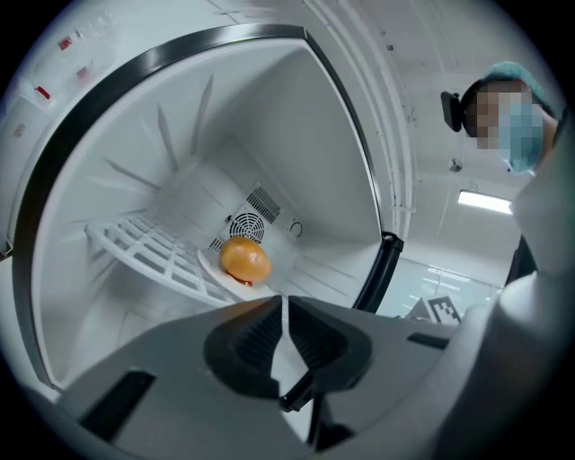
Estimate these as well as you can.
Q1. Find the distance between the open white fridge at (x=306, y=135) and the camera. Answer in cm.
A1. 16.9 cm.

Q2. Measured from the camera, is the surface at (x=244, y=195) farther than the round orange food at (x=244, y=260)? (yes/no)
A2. Yes.

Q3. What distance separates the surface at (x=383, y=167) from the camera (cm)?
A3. 149.5 cm.

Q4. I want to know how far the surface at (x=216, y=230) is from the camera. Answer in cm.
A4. 25.2 cm.

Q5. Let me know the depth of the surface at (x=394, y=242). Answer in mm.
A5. 270 mm.

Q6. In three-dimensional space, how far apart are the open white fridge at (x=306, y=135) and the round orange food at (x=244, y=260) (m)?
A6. 0.198 m.

